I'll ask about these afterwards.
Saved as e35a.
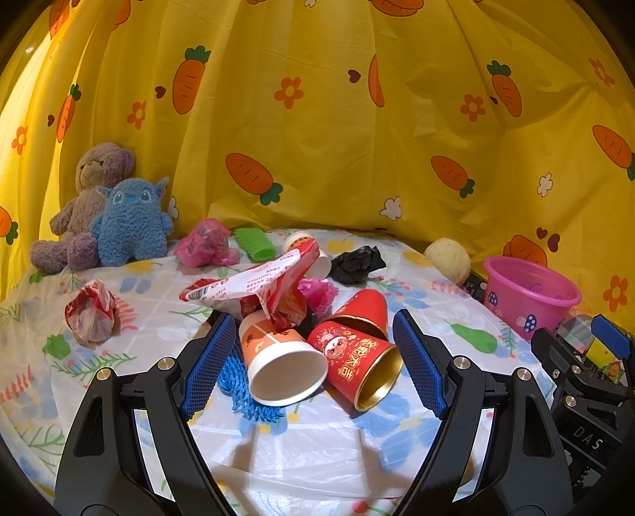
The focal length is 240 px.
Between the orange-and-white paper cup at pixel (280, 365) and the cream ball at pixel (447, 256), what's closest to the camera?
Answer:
orange-and-white paper cup
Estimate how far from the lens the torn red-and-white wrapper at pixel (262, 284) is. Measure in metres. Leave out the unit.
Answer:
0.18
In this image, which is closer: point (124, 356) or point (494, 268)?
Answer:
point (124, 356)
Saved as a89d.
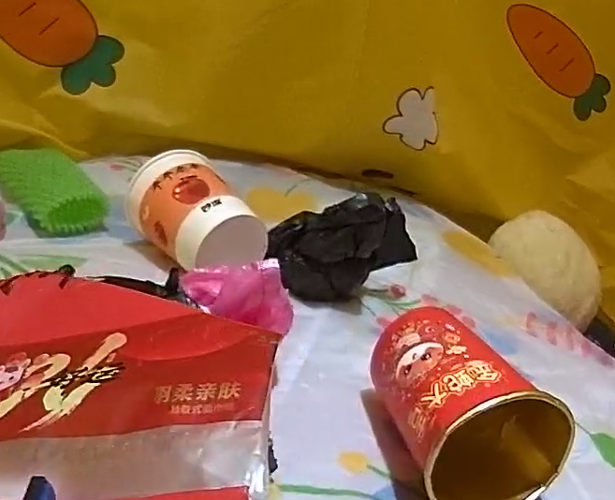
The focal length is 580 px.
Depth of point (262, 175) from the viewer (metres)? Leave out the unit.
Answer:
0.54
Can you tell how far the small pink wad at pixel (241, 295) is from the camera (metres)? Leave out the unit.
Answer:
0.23
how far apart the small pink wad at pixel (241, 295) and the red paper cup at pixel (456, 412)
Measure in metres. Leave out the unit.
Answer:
0.10
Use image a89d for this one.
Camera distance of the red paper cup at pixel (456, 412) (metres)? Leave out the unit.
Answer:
0.19
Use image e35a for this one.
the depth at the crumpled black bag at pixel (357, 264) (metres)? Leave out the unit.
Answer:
0.40
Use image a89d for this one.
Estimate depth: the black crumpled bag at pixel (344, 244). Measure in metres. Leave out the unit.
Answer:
0.34
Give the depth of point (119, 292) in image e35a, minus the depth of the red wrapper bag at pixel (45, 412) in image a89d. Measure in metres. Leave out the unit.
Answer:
0.19
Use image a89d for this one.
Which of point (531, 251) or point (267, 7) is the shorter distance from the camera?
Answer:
point (267, 7)
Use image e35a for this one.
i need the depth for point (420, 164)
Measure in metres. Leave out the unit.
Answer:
0.60
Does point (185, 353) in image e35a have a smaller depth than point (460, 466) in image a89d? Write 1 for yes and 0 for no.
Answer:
1
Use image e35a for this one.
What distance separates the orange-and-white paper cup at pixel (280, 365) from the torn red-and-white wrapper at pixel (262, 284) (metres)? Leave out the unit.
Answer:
0.07
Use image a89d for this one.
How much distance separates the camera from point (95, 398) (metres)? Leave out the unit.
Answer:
0.13
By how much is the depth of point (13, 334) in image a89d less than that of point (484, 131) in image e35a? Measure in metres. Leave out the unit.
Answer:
0.37
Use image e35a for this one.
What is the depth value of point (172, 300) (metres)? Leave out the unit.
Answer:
0.33
